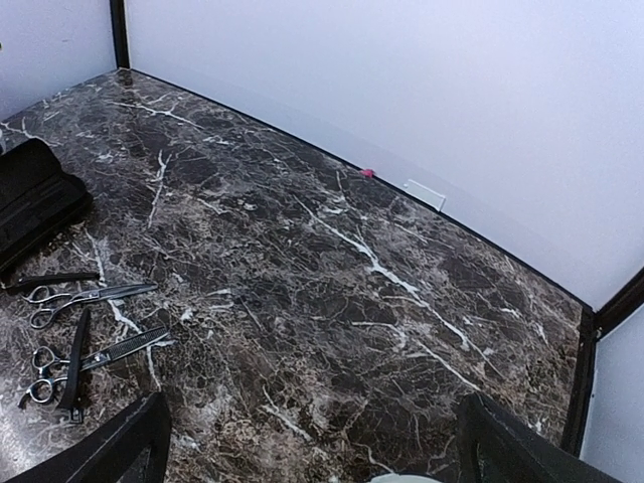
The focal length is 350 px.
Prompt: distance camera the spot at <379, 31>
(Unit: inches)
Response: 15.6 inches

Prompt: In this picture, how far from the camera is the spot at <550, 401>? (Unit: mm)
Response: 282 millimetres

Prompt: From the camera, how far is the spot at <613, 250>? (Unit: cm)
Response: 34.9 centimetres

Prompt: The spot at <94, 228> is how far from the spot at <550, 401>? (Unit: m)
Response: 0.560 metres

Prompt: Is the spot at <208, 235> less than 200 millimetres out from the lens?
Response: no

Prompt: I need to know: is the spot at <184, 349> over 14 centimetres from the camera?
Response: yes

